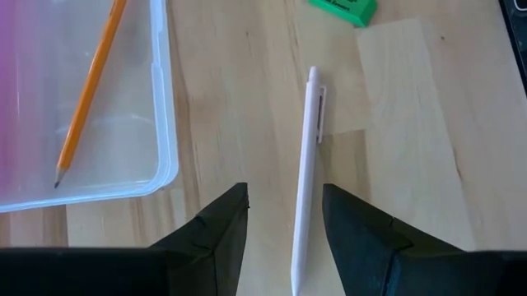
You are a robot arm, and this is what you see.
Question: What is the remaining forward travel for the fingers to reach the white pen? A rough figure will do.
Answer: ~7 cm

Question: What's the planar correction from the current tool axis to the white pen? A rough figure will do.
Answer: right 2 cm; up 3 cm

